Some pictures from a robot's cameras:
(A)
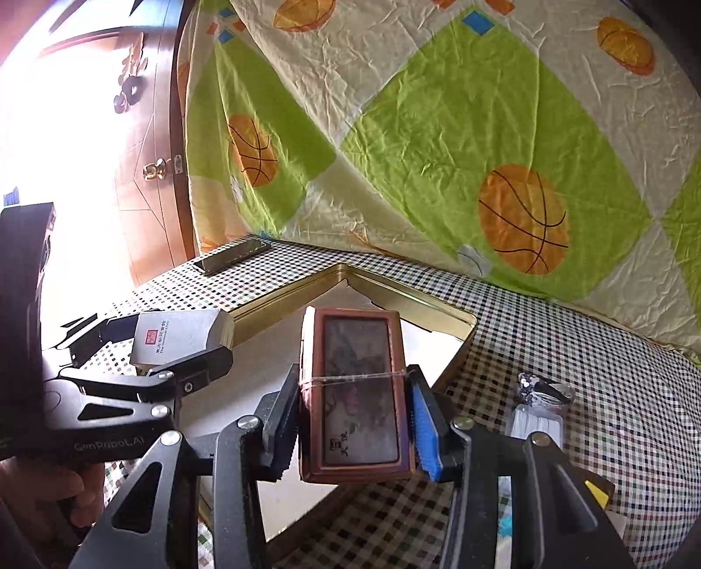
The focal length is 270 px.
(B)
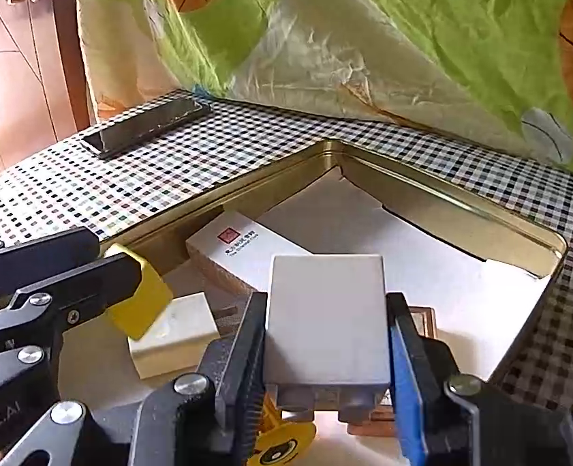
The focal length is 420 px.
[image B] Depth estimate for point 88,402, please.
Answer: ~19.0 centimeters
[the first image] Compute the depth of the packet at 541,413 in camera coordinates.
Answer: ~17.8 centimeters
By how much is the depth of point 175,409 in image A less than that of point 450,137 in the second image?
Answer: 32.8 centimeters
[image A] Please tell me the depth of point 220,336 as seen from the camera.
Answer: ~15.0 centimeters
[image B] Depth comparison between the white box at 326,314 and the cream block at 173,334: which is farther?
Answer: the cream block
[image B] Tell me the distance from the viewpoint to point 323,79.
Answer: ~44.4 centimeters
